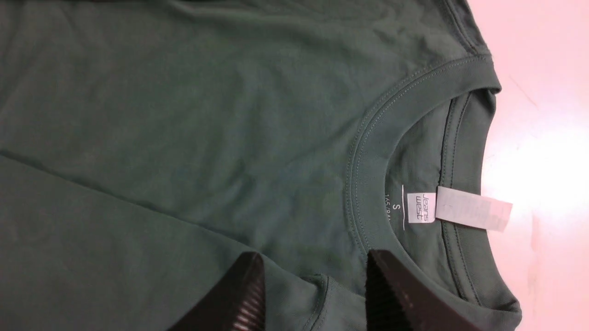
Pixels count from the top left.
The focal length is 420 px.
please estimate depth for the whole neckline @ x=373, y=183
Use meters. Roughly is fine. 0.28 meters, roughly.
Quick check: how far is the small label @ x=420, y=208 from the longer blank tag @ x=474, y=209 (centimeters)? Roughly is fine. It comes to 4 centimeters.
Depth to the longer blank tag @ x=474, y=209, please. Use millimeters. Its depth is about 279 millimeters.
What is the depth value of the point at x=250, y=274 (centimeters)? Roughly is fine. Its depth is about 10 centimeters.
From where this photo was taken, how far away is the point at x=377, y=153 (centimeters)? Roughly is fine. About 28 centimeters from the camera.
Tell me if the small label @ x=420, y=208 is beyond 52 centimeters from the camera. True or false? False
